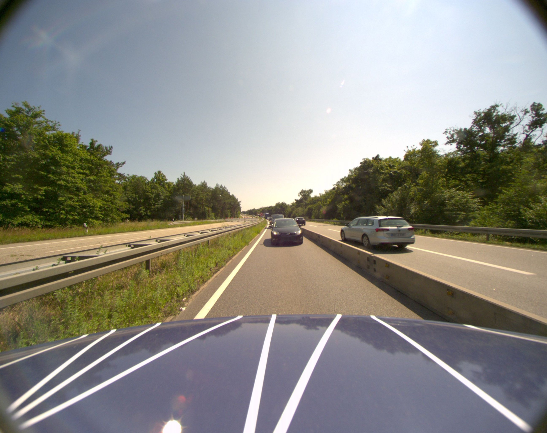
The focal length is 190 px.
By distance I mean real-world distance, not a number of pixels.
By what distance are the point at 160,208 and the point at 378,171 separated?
57904mm

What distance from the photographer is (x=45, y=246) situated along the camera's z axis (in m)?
10.2

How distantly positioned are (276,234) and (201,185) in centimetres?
6837

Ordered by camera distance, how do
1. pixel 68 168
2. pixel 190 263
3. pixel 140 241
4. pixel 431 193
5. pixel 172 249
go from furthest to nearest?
pixel 68 168 > pixel 431 193 > pixel 140 241 > pixel 190 263 > pixel 172 249

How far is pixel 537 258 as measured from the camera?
682cm

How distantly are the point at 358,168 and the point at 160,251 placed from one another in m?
35.5

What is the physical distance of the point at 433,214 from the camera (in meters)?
17.8

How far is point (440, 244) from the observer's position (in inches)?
224

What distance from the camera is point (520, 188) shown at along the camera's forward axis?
1236cm

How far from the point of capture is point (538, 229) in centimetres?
993

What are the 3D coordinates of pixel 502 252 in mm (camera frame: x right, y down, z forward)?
(9092, 1361, 7667)

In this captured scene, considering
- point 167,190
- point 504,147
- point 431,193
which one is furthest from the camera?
point 167,190

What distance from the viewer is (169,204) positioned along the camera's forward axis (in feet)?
201

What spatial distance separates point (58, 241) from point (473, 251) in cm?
2286

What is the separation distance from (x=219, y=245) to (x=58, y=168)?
20.1 metres

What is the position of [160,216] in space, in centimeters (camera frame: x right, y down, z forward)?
(-3410, -74, 5759)

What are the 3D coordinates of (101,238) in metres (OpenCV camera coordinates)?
(-12.45, 1.44, 13.82)

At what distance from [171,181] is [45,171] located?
52.8 m

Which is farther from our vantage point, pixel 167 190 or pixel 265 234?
pixel 167 190

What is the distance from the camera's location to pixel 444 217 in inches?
684

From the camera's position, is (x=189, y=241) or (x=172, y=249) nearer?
(x=172, y=249)

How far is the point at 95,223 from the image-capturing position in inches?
794

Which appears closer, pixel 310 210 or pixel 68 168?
pixel 68 168
